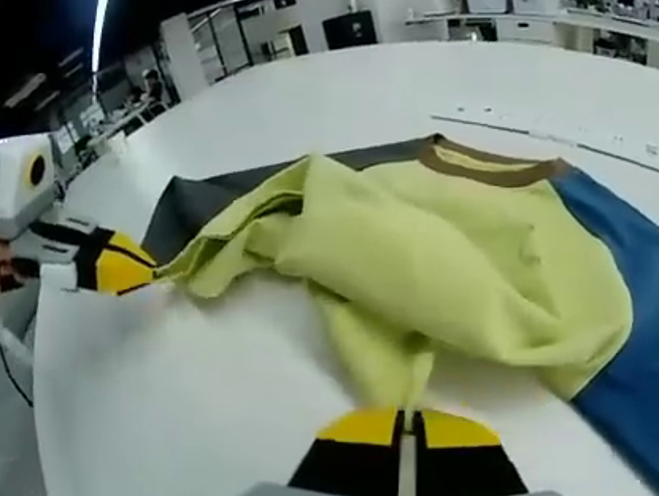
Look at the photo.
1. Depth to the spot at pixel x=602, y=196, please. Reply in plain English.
Roughly 181mm.
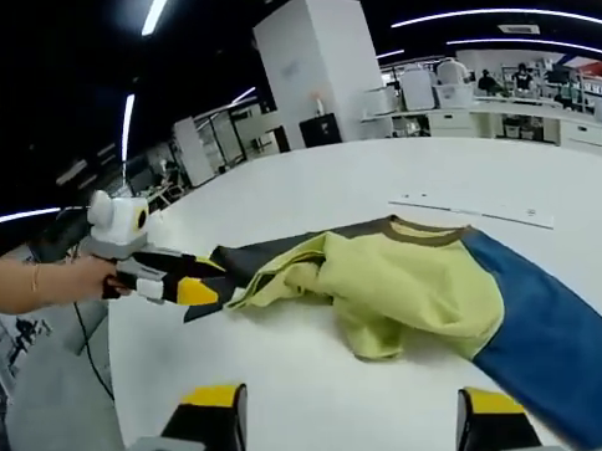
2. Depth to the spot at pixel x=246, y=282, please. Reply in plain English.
Roughly 376mm.
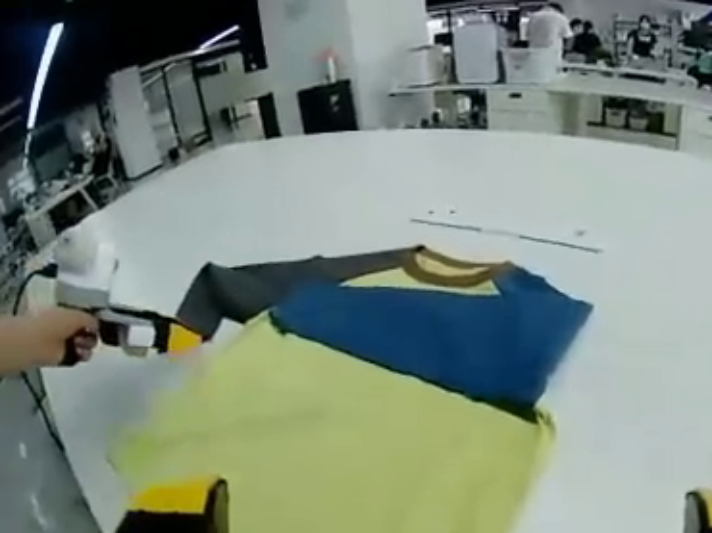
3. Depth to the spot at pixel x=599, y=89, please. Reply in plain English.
Roughly 1816mm.
